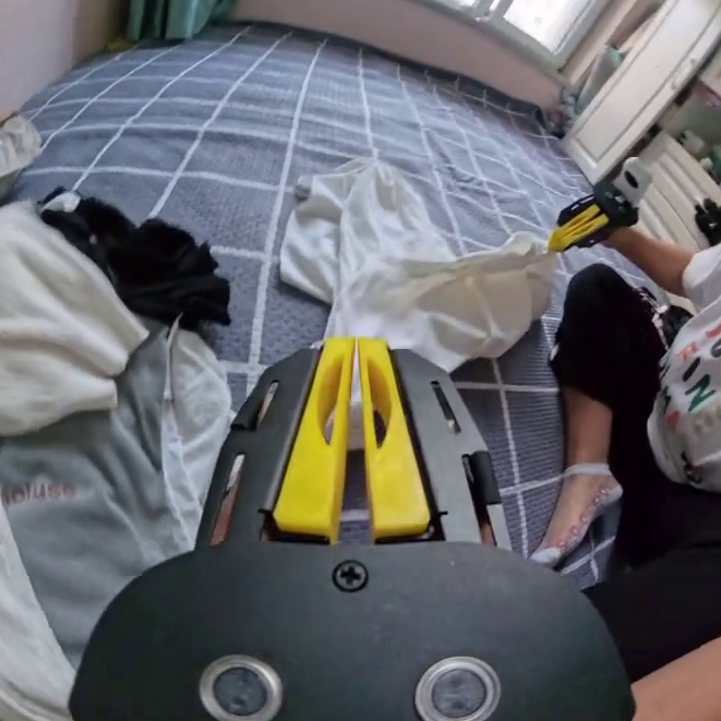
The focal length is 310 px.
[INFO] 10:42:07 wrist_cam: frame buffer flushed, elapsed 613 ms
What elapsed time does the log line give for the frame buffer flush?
613 ms

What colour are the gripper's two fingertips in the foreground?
Yellow

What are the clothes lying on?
A bed

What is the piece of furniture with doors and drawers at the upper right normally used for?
Storing things

What's the distance from my viewpoint to pixel <500, 107>? Use inches. No need to be exact. Reply in plain English.
I'd say 53 inches.

Checking: how far is pixel <118, 400> from my camera right now? Use inches. No need to be exact. Reply in plain English.
9 inches, roughly.

